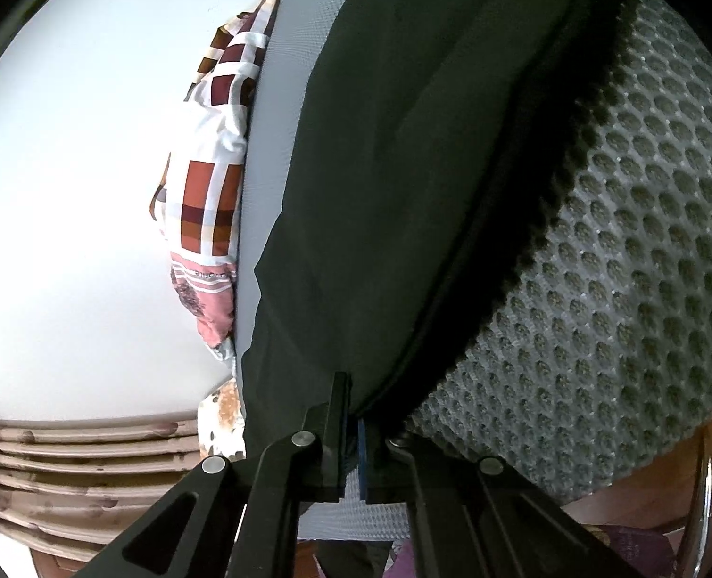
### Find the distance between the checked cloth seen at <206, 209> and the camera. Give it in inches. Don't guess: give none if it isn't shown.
17.0 inches.

